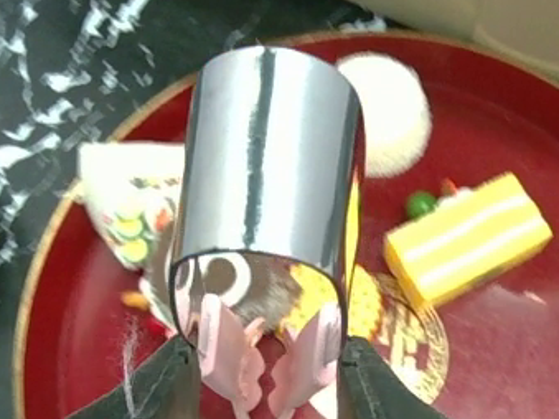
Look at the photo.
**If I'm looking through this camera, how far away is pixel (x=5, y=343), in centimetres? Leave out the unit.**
33.2

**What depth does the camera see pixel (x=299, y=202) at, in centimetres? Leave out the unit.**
13.2

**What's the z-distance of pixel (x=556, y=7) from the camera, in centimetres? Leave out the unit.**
29.8

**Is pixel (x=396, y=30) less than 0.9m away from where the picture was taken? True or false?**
True.

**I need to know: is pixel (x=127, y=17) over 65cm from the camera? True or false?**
False.

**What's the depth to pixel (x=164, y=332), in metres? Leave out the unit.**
0.310

